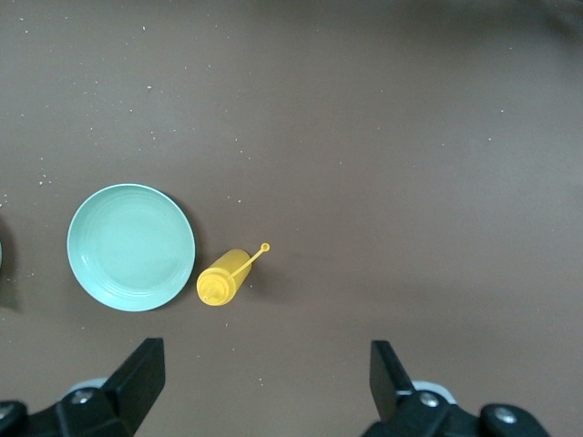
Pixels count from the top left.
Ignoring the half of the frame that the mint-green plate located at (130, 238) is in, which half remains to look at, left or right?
right

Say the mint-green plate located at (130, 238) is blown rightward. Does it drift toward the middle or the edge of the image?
the middle

